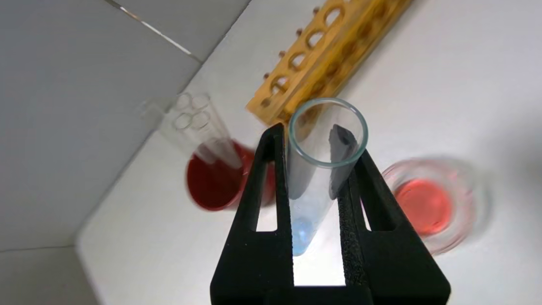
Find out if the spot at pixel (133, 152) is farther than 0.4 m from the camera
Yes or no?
yes
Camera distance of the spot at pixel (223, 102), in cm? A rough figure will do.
47 cm
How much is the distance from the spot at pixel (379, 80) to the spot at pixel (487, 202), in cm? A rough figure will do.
17 cm
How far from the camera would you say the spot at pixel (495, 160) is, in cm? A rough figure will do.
30 cm
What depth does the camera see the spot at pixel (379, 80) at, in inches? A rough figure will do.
14 in
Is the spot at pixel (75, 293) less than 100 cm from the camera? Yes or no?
yes
